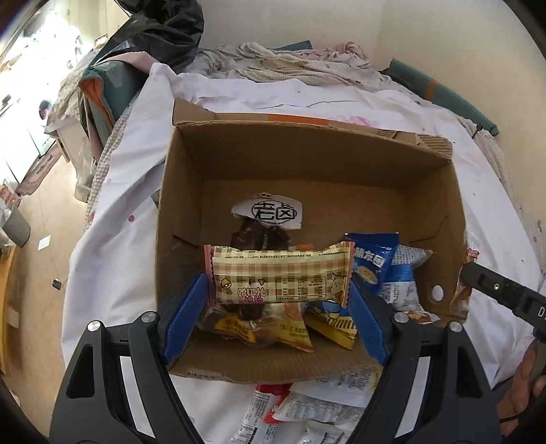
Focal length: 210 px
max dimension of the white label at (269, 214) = 6.6 cm.
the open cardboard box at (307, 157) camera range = 19.2 cm.
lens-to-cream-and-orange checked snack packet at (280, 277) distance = 11.2 cm.
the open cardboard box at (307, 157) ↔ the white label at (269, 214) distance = 6.6 cm.
